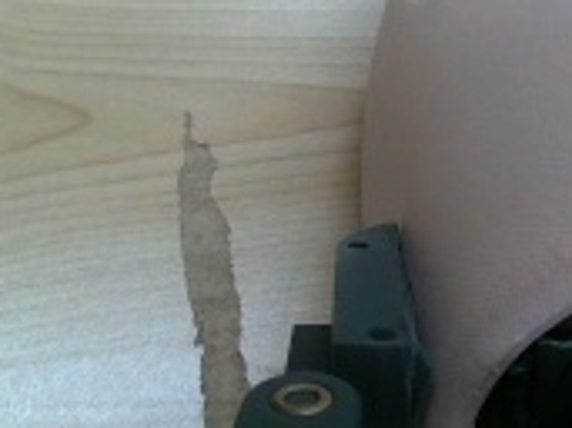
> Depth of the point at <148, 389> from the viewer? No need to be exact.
5 inches from the camera.
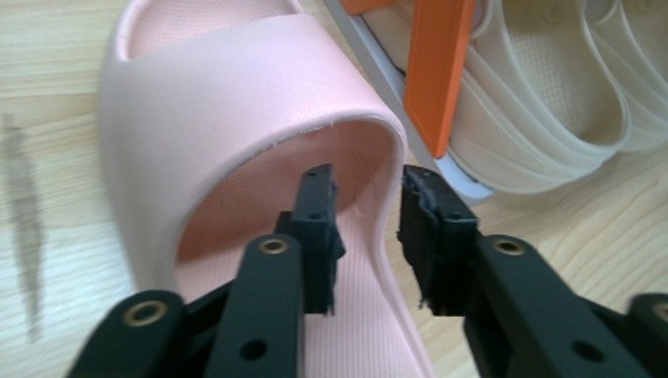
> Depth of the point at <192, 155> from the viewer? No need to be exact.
4 inches from the camera.
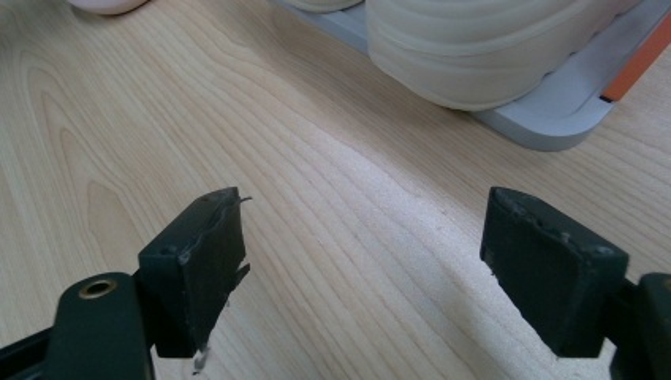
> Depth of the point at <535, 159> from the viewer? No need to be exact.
6 inches from the camera.
